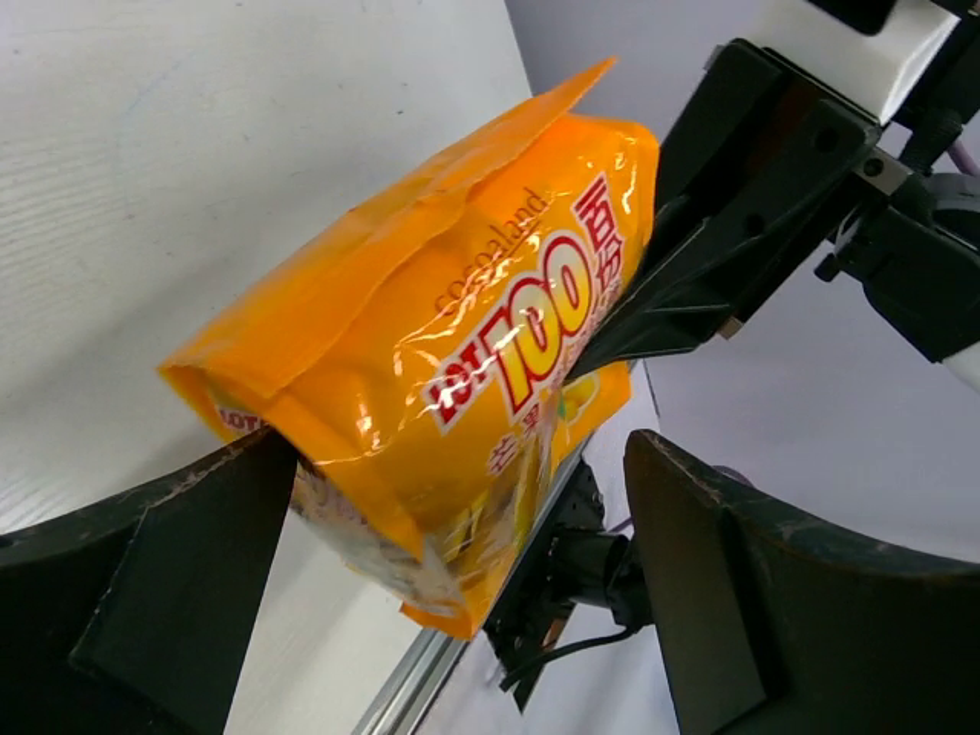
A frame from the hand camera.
Operator: State the distance between the gripper fingertips and the pouch located at (460, 368).
Robot: 2.6 cm.
